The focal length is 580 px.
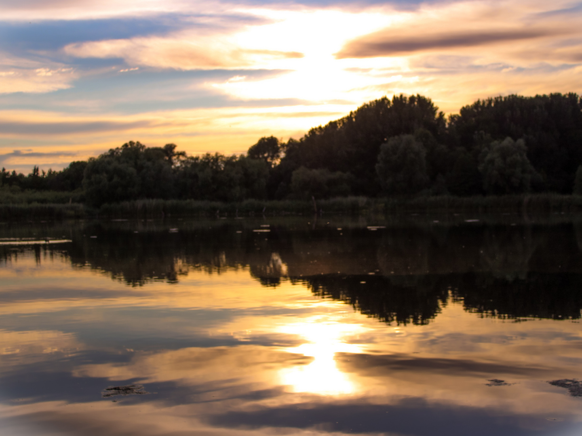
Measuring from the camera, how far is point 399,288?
32.4 ft

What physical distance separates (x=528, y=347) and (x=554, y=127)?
74047 mm

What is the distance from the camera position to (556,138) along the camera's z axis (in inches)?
2805

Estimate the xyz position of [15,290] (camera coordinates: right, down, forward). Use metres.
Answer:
(-5.22, 1.37, 11.07)

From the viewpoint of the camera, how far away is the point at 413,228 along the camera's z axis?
27189 mm

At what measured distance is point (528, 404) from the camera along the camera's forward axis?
455 cm

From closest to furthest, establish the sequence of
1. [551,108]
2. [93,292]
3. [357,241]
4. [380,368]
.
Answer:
[380,368]
[93,292]
[357,241]
[551,108]

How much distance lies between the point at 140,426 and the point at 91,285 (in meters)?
7.51

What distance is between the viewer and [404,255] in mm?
14743

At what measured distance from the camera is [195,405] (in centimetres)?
476

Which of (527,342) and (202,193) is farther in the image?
(202,193)

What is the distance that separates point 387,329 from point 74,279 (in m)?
7.74

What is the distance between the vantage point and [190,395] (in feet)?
16.4

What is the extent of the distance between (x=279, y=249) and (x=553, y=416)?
13741 millimetres

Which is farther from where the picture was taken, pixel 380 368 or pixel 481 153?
pixel 481 153

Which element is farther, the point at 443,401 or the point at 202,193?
the point at 202,193

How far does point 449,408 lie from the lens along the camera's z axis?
14.8 feet

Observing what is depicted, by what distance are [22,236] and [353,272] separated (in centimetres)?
2168

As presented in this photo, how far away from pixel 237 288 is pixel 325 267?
312cm

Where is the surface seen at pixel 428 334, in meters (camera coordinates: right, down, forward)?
(1.61, 1.37, 6.74)

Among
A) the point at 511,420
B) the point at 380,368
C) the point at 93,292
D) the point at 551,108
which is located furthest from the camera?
the point at 551,108

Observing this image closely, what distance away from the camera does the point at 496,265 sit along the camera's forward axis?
40.6 ft

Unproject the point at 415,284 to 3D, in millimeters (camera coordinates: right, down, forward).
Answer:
(2227, 1180, 10244)
